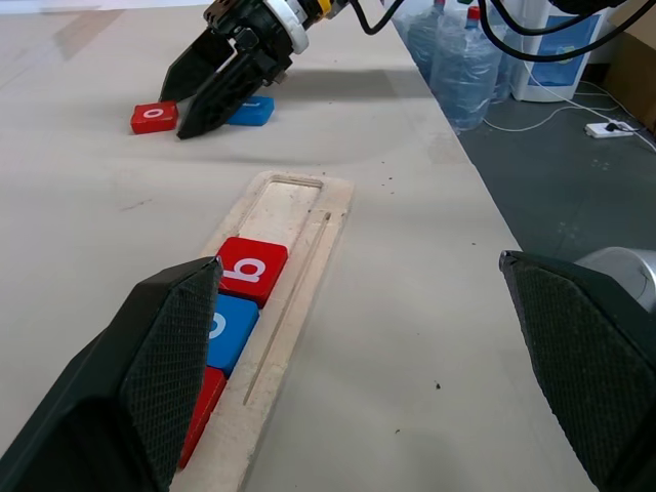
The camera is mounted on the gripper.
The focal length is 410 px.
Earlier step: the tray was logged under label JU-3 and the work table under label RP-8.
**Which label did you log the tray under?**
JU-3

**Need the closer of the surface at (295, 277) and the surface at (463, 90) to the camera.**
surface at (295, 277)

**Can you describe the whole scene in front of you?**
A pale tabletop holds a narrow wooden tray with red and blue letter blocks in it, and your dark gripper fingers show at both sides. Further back, another robot arm's black gripper is near two more blocks. Beyond the table, there are large clear plastic bottles, cables and a white power strip on a dark floor.

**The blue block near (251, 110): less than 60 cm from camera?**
Yes.

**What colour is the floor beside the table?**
Dark grey.

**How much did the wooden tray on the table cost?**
The photo can't show that.

